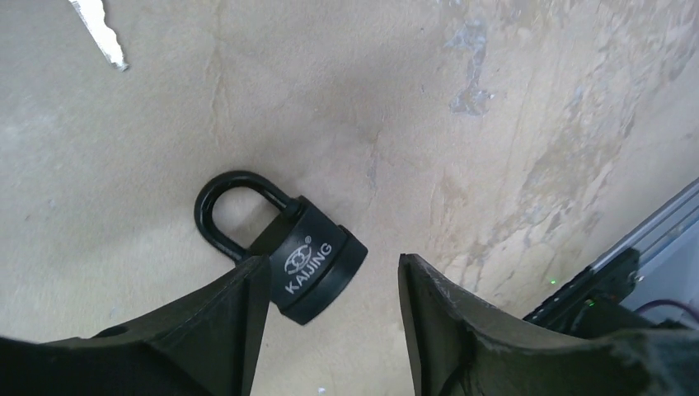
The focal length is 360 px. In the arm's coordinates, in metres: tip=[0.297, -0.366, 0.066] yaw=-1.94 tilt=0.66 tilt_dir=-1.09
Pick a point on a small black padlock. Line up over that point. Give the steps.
Small black padlock: pixel (316, 253)
Going straight down, the gripper lands at: (307, 230)
Error right in the image ≈ 0.004 m
Error up in the image ≈ -0.013 m
Image right, in the arm's axes = (cos(yaw), sin(yaw)) = (cos(-1.94), sin(-1.94)) = (-0.361, -0.933)
Image up, in the arm's axes = (-sin(yaw), cos(yaw)) = (0.933, -0.361)
Move = error right × image right + error up × image up = 0.004 × (-0.361, -0.933) + (-0.013) × (0.933, -0.361) = (-0.014, 0.001) m
Target = tip + move = (0.297, -0.366) + (-0.014, 0.001) = (0.283, -0.365) m
Distance to move = √((-0.014)² + 0.001²) = 0.014 m
Lined up before the move (within 0.02 m)? 0.014 < 0.02, so yes
